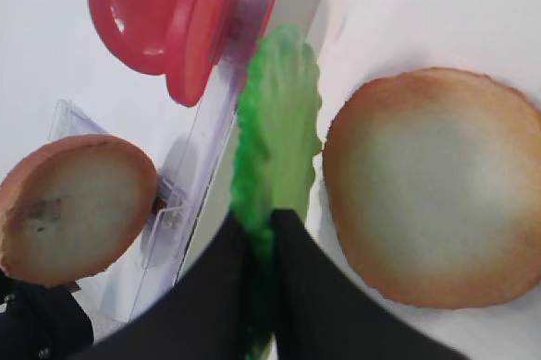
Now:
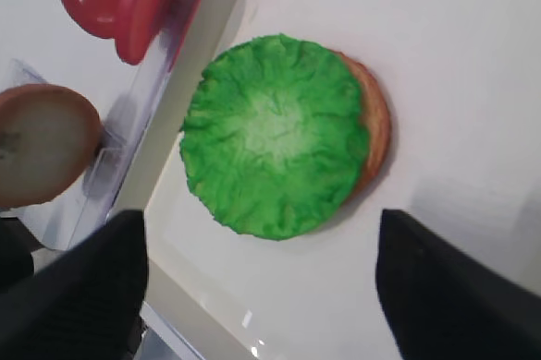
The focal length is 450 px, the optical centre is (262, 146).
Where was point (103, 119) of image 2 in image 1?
[159, 168]
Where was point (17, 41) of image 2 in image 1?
[65, 82]
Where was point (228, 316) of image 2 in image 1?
out of view
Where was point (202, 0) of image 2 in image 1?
[271, 16]
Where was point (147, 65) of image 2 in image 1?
[207, 103]
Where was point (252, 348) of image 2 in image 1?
out of view
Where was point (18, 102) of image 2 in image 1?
[57, 162]
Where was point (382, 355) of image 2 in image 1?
out of view
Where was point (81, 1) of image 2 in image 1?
[122, 31]
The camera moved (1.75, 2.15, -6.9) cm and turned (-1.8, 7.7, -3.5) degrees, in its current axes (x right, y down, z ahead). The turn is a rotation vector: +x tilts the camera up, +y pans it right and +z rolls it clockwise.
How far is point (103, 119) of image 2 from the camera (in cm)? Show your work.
Same point in image 1: (159, 168)
Lens distortion: small
Without the rotation = (159, 168) rotated by (1.8, -7.7, 3.5) degrees = (92, 146)
Parallax in y = 146 - 119 = 27 px
Pixels from centre = 146 - 146 = 0 px
Depth = (focal length * move down - pixels from centre * move ahead) / parallax = (450 * 2.15 - 0 * (-6.9)) / 27 = (967.5 - 0) / 27 = 967.5 / 27 = 35.8 cm
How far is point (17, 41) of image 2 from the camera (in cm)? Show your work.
Same point in image 1: (65, 82)
Lens distortion: small
Without the rotation = (65, 82) rotated by (1.8, -7.7, 3.5) degrees = (-8, 48)
Parallax in x = -8 - 17 = -25 px
Pixels from centre = -8 - 262 = -270 px
Depth = (focal length * move right - pixels from centre * move ahead) / parallax = (450 * 1.75 - (-270) * (-6.9)) / (-25) = (787.5 - 1863) / (-25) = -1075.5 / (-25) = 43.0 cm
